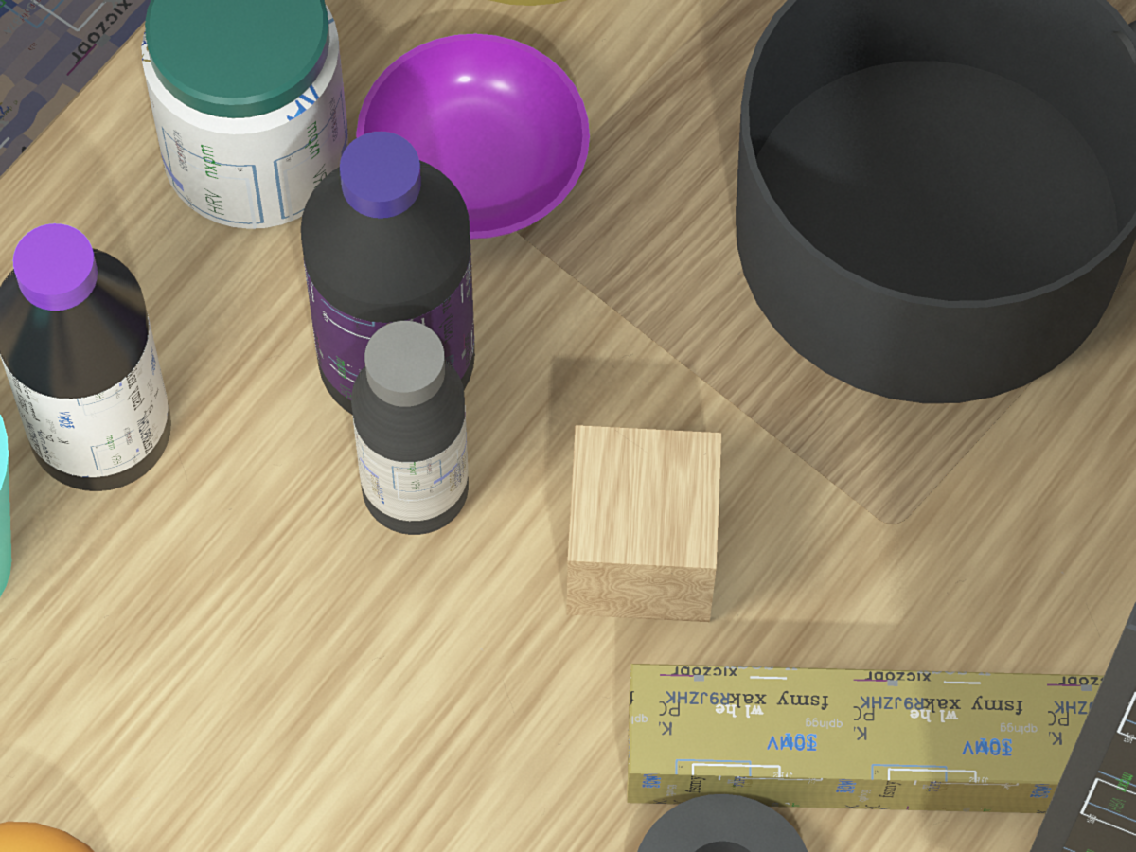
How wide does the block at (643, 523) measure? I need it in centimeters.
Answer:
Maybe 6cm.
